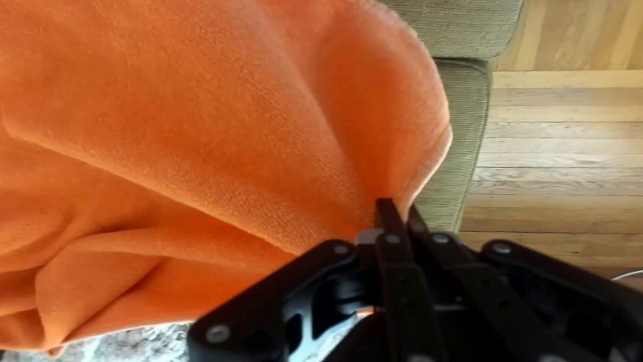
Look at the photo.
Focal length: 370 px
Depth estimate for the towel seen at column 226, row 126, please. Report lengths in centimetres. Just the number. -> 18
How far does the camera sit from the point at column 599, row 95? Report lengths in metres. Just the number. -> 1.11
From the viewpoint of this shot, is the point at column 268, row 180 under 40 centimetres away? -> Yep
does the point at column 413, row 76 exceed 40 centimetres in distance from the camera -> Nope
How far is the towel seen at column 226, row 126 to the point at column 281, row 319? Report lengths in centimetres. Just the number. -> 12
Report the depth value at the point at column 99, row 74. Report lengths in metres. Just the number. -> 0.19
